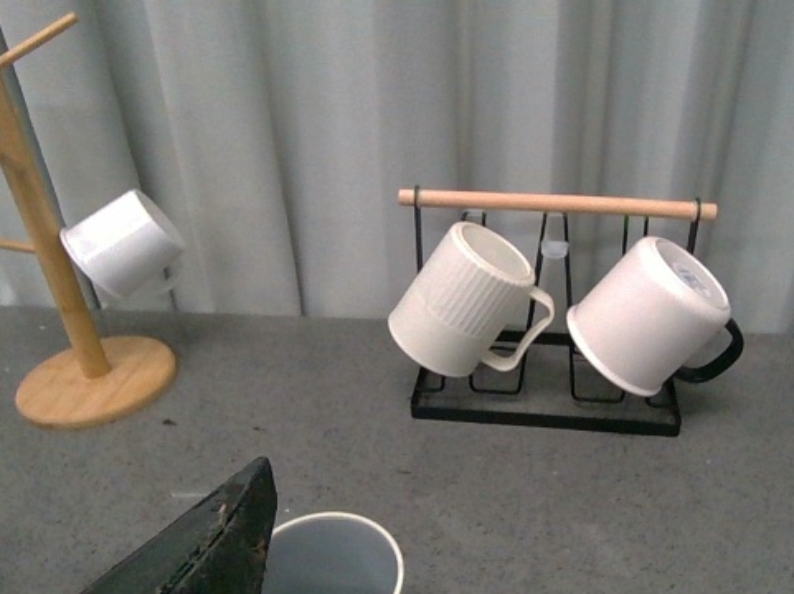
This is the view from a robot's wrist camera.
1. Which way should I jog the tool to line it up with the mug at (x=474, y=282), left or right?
Left, judging by the image.
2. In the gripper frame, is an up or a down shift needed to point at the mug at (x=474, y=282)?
It's down.
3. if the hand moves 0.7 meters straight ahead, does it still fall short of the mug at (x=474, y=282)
no
